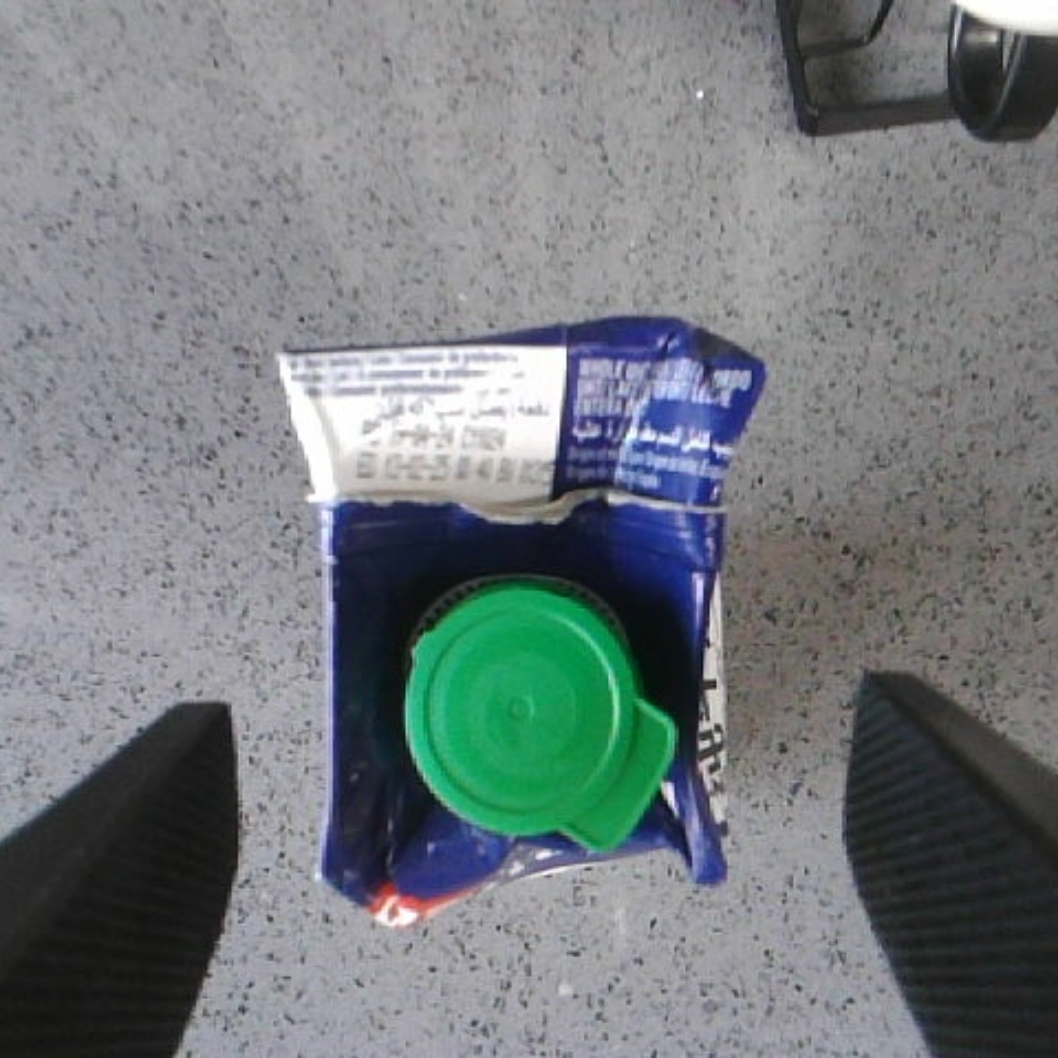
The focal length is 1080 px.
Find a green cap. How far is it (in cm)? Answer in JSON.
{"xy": [523, 710], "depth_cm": 14.1}
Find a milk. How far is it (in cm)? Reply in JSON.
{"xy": [532, 472], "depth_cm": 15.0}
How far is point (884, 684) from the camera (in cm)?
10.7
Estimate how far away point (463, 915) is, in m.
0.319
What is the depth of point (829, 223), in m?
0.368
